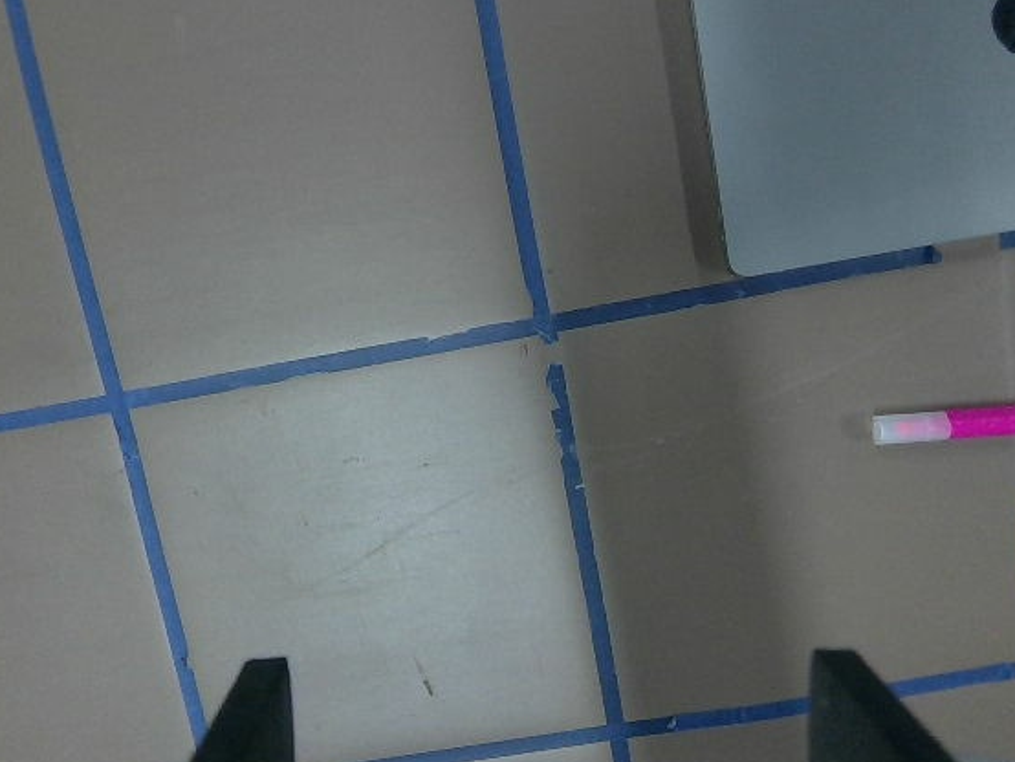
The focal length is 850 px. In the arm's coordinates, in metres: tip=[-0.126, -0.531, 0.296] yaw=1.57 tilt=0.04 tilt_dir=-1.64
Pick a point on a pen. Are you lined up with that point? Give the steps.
Pen: pixel (1006, 420)
Spot straight below the gripper: (529, 411)
Error right in the picture ≈ 0.248 m
Error up in the picture ≈ -0.007 m
Picture right, in the arm's axes = (cos(yaw), sin(yaw)) = (cos(1.57), sin(1.57)) = (0.001, 1.000)
Picture up, in the arm's axes = (-sin(yaw), cos(yaw)) = (-1.000, 0.001)
Move = error right × picture right + error up × picture up = 0.248 × (0.001, 1.000) + (-0.007) × (-1.000, 0.001) = (0.007, 0.248) m
Goal = tip + move = (-0.126, -0.531) + (0.007, 0.248) = (-0.119, -0.283) m
Length of the move = √(0.007² + 0.248²) = 0.248 m
Lined up (within 0.02 m)? 0.248 ≥ 0.02, so no
